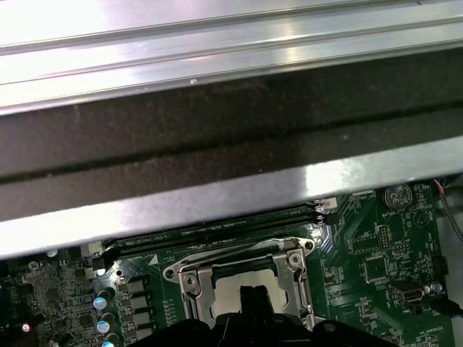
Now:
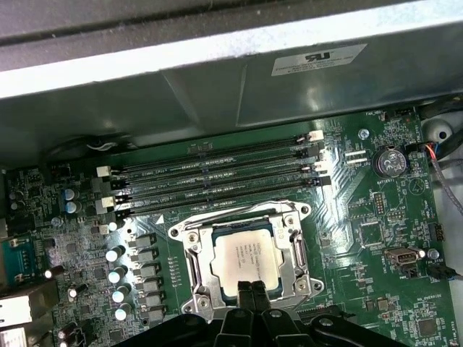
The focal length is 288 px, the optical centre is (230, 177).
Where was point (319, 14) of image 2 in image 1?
[423, 138]
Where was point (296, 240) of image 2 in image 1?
[301, 279]
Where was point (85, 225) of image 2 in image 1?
[67, 268]
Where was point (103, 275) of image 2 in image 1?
[90, 322]
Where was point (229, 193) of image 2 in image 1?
[229, 230]
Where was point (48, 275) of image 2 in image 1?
[26, 329]
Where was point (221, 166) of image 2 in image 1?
hidden
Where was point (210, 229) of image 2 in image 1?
[210, 270]
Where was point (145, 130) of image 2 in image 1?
hidden
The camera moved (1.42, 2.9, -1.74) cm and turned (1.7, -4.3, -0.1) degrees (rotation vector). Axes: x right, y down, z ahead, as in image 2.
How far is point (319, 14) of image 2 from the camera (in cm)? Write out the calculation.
Same point in image 1: (423, 138)
Lens distortion: small
With the camera's turn undone = (423, 138) rotated by (-1.7, 4.3, 0.1) degrees = (455, 145)
Shift in x = 455 - 319 = 136 px
Pixels from centre = 455 - 230 = 225 px
Depth = (focal length × move right - pixels from centre × move ahead) / shift = (288 × 1.42 - 225 × (-1.74)) / 136 = (408.96 - (-391.5)) / 136 = 800.46 / 136 = 5.9 cm
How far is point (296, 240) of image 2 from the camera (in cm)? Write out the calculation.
Same point in image 1: (301, 279)
Lens distortion: small
With the camera's turn undone = (301, 279) rotated by (-1.7, 4.3, 0.1) degrees = (325, 291)
Shift in y = 291 - 240 = 51 px
Pixels from centre = 291 - 177 = 114 px
Depth = (focal length × move down - pixels from centre × move ahead) / shift = (288 × 2.9 - 114 × (-1.74)) / 51 = (835.2 - (-198.36)) / 51 = 1033.56 / 51 = 20.3 cm
